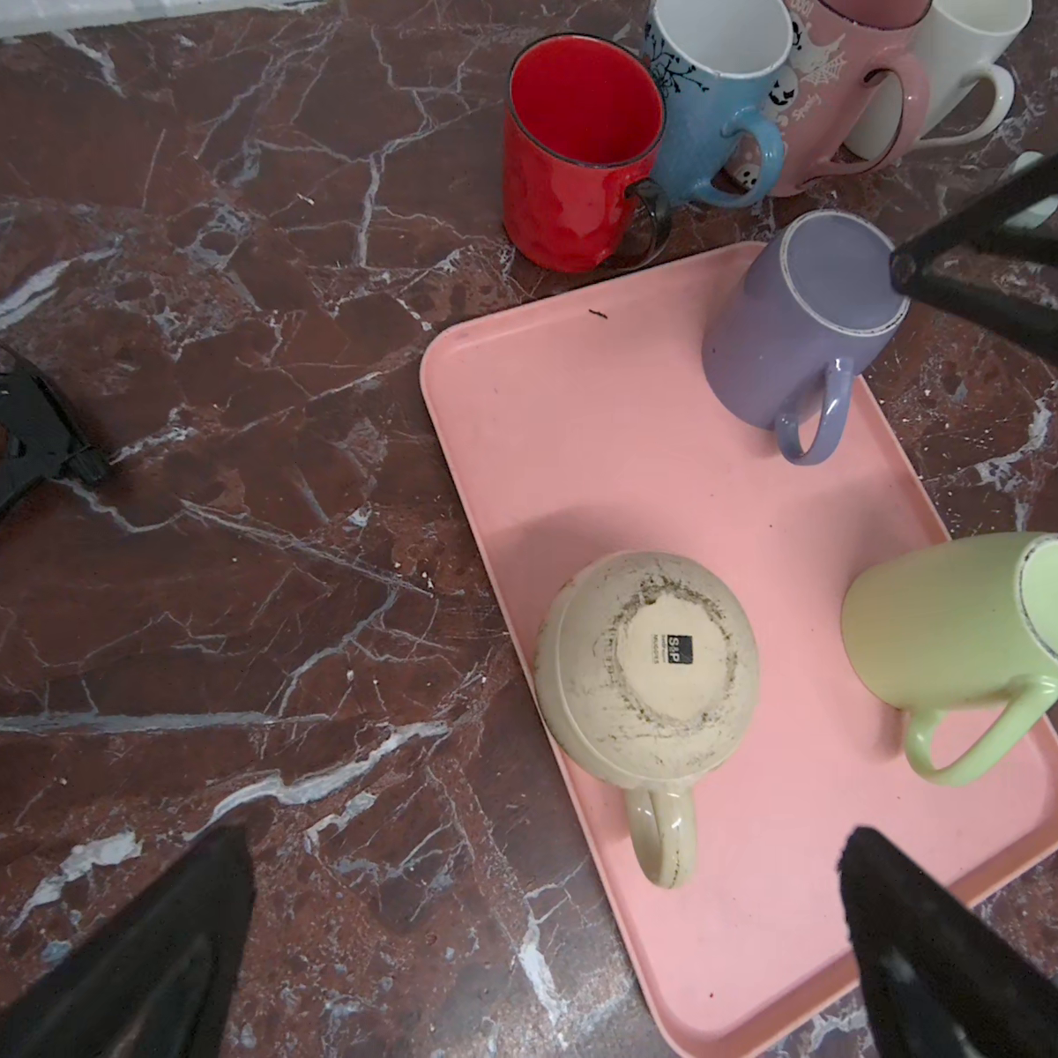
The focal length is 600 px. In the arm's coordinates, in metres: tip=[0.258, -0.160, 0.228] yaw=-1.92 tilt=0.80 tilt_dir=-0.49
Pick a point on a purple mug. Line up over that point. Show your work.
Purple mug: pixel (812, 317)
Going straight down, the gripper lands at: (485, 784)
Error right in the image ~ 0.153 m
Error up in the image ~ 0.206 m
Image right, in the arm's axes = (cos(yaw), sin(yaw)) = (cos(-1.92), sin(-1.92)) = (-0.342, -0.940)
Image up, in the arm's axes = (-sin(yaw), cos(yaw)) = (0.940, -0.342)
Move = error right * image right + error up * image up = 0.153 * (-0.342, -0.940) + 0.206 * (0.940, -0.342) = (0.141, -0.214) m
Target = tip + move = (0.258, -0.160) + (0.141, -0.214) = (0.399, -0.374) m
Distance to move = sqrt(0.141**2 + (-0.214)**2) = 0.256 m
Lined up before the move (within 0.02 m)? 0.256 >= 0.02, so no
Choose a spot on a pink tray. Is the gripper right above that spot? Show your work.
Pink tray: pixel (599, 457)
Going straight down, the gripper lands at: (485, 784)
Error right in the image ~ 0.063 m
Error up in the image ~ 0.170 m
Image right, in the arm's axes = (cos(yaw), sin(yaw)) = (cos(-1.92), sin(-1.92)) = (-0.342, -0.940)
Image up, in the arm's axes = (-sin(yaw), cos(yaw)) = (0.940, -0.342)
Move = error right * image right + error up * image up = 0.063 * (-0.342, -0.940) + 0.170 * (0.940, -0.342) = (0.138, -0.117) m
Target = tip + move = (0.258, -0.160) + (0.138, -0.117) = (0.396, -0.277) m
Distance to move = sqrt(0.138**2 + (-0.117)**2) = 0.181 m
Lined up (within 0.02 m)? 0.181 >= 0.02, so no
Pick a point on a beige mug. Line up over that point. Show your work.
Beige mug: pixel (647, 663)
Going straight down, the gripper lands at: (485, 784)
Error right in the image ~ 0.059 m
Error up in the image ~ 0.046 m
Image right, in the arm's axes = (cos(yaw), sin(yaw)) = (cos(-1.92), sin(-1.92)) = (-0.342, -0.940)
Image up, in the arm's axes = (-sin(yaw), cos(yaw)) = (0.940, -0.342)
Move = error right * image right + error up * image up = 0.059 * (-0.342, -0.940) + 0.046 * (0.940, -0.342) = (0.023, -0.071) m
Target = tip + move = (0.258, -0.160) + (0.023, -0.071) = (0.281, -0.231) m
Distance to move = sqrt(0.023**2 + (-0.071)**2) = 0.075 m
Lined up before the move (within 0.02 m)? 0.075 >= 0.02, so no
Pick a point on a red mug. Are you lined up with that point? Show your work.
Red mug: pixel (583, 122)
Going straight down, the gripper lands at: (485, 784)
Error right in the image ~ 0.048 m
Error up in the image ~ 0.359 m
Image right, in the arm's axes = (cos(yaw), sin(yaw)) = (cos(-1.92), sin(-1.92)) = (-0.342, -0.940)
Image up, in the arm's axes = (-sin(yaw), cos(yaw)) = (0.940, -0.342)
Move = error right * image right + error up * image up = 0.048 * (-0.342, -0.940) + 0.359 * (0.940, -0.342) = (0.321, -0.168) m
Target = tip + move = (0.258, -0.160) + (0.321, -0.168) = (0.579, -0.328) m
Distance to move = sqrt(0.321**2 + (-0.168)**2) = 0.362 m
Lined up (within 0.02 m)? 0.362 >= 0.02, so no
